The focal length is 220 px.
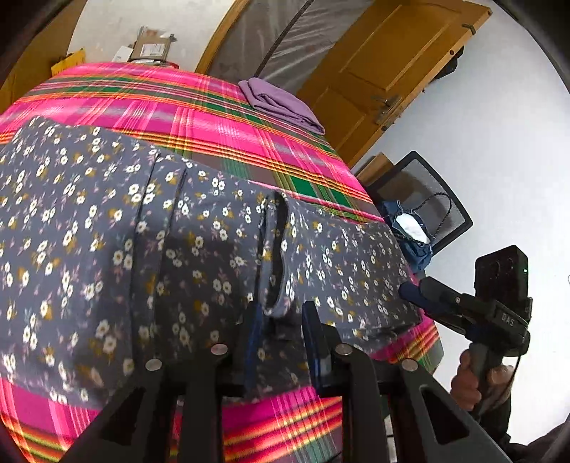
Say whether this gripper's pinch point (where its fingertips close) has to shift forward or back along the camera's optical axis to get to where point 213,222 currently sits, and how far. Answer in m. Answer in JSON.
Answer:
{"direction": "forward", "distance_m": 0.035}

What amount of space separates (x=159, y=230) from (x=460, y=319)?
308 mm

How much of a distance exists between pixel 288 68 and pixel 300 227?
5.792 feet

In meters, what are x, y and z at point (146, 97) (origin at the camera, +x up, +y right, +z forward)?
(0.248, -0.220, 0.236)

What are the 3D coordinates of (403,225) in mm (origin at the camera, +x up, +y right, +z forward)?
(91, 459, 733)

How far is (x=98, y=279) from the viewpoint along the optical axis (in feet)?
0.264

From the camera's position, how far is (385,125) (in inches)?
30.40

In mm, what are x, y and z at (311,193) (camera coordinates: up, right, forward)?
(78, 39, 292)

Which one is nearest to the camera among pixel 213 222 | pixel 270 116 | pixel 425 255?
pixel 213 222

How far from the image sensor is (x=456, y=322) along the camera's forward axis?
0.624ft

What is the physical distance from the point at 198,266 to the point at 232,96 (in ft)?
1.519

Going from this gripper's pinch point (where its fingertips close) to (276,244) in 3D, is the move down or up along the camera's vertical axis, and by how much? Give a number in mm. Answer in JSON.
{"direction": "up", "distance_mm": 39}

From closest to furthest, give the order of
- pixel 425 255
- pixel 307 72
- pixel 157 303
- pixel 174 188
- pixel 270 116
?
pixel 157 303, pixel 174 188, pixel 270 116, pixel 425 255, pixel 307 72

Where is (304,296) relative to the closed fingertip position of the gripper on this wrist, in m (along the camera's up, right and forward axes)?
(0.001, 0.016, 0.023)

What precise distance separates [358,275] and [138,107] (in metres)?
0.361

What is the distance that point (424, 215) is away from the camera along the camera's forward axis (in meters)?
0.767

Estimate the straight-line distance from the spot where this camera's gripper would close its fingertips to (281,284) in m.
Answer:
0.019

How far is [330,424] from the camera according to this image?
11.9cm

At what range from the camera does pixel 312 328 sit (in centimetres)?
9.4

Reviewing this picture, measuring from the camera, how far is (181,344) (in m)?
0.103

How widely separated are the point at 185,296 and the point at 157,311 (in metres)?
0.020

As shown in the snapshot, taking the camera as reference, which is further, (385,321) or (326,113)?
(326,113)

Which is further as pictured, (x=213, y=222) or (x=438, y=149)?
(x=438, y=149)

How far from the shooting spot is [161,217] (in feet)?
0.401

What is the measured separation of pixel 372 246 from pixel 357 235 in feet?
0.073

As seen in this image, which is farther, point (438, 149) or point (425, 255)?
point (438, 149)

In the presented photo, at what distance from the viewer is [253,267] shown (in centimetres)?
15.9
